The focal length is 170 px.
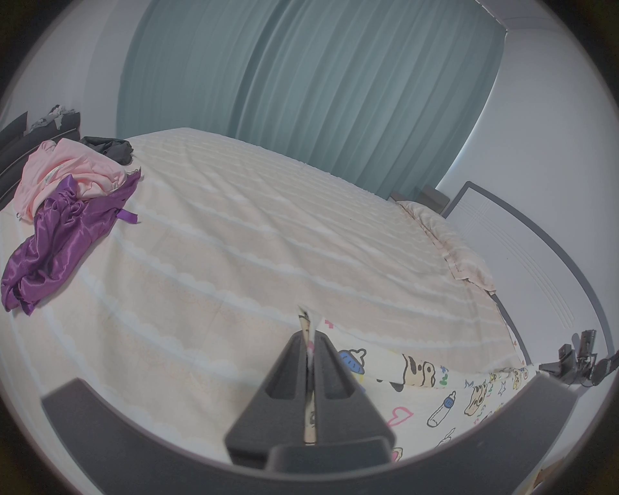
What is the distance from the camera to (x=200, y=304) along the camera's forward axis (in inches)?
6.41

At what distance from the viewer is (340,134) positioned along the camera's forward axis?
3.496 feet

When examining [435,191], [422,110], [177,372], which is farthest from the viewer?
[435,191]

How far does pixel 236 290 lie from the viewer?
0.19 metres

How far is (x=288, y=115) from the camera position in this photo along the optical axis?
3.263ft

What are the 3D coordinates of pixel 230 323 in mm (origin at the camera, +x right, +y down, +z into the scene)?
(-85, 82, 162)

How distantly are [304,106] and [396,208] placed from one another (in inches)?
37.17

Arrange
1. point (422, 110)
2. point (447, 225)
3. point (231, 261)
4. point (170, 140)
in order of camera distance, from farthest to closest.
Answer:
point (422, 110) → point (447, 225) → point (170, 140) → point (231, 261)

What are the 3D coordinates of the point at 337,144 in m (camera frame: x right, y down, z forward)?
(0.214, -0.762, 1.110)

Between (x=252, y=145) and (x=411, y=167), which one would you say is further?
(x=411, y=167)

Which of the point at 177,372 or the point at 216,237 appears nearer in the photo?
the point at 177,372

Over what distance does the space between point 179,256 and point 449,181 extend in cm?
175.2

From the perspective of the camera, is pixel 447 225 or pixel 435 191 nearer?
pixel 447 225

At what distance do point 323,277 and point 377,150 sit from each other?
1.27 metres

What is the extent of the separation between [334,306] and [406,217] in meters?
0.87

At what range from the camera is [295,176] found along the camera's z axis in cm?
64.4

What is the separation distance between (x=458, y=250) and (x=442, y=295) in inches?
14.13

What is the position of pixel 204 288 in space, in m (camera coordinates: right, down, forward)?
(-0.125, 0.049, 0.178)

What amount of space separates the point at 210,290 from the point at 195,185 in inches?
11.30

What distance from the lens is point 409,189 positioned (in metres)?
1.34

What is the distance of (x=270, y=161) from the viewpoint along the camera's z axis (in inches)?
27.48

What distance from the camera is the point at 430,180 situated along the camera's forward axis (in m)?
1.26

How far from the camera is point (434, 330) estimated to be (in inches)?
10.34
